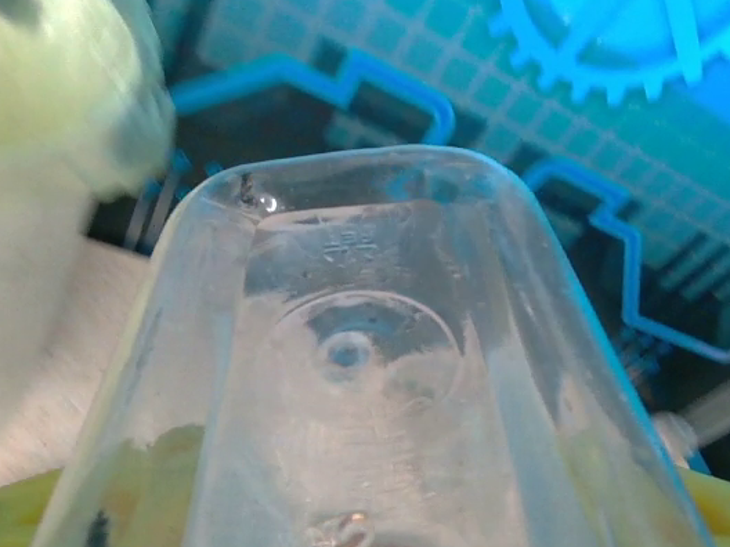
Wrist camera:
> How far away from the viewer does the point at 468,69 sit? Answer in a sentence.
The point at 468,69 lies at roughly 0.467 metres from the camera.
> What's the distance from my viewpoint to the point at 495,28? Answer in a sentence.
The camera sees the point at 495,28 at a depth of 0.444 metres.
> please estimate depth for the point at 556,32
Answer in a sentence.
The depth of the point at 556,32 is 0.448 metres.
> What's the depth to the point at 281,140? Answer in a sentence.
The estimated depth of the point at 281,140 from the camera is 0.505 metres.
